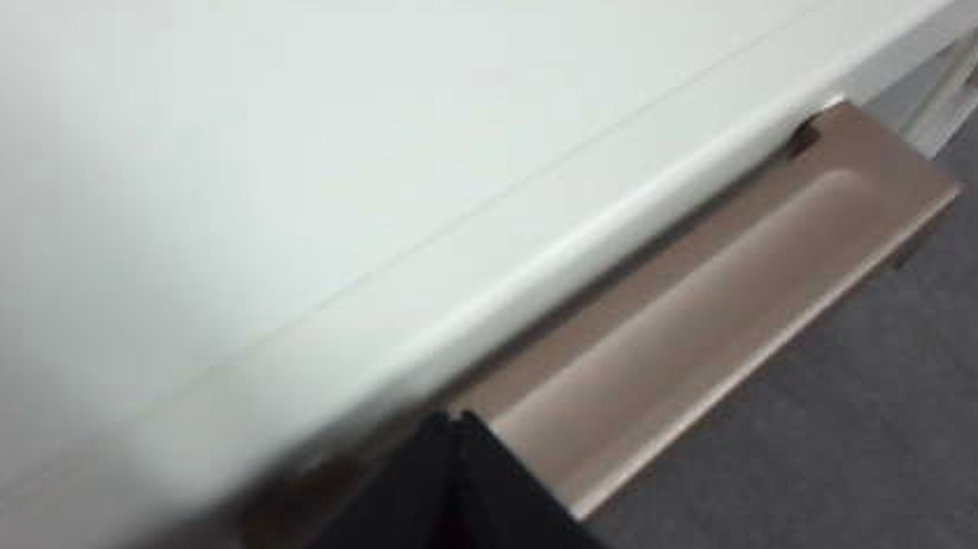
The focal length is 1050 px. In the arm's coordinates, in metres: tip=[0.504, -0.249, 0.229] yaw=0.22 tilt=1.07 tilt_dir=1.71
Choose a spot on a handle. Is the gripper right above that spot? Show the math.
Handle: pixel (736, 289)
Where the gripper would land: (455, 501)
Offset right in the picture ≈ 0.047 m
Offset up in the picture ≈ 0.044 m
Picture right, in the arm's axes = (cos(yaw), sin(yaw)) = (cos(0.22), sin(0.22)) = (0.976, 0.218)
Picture up, in the arm's axes = (-sin(yaw), cos(yaw)) = (-0.218, 0.976)
Move = offset right × picture right + offset up × picture up = 0.047 × (0.976, 0.218) + 0.044 × (-0.218, 0.976) = (0.036, 0.053) m
Target = tip + move = (0.504, -0.249) + (0.036, 0.053) = (0.540, -0.196) m
Distance to move = √(0.036² + 0.053²) = 0.064 m
Lined up (within 0.02 m)? 0.064 ≥ 0.02, so no
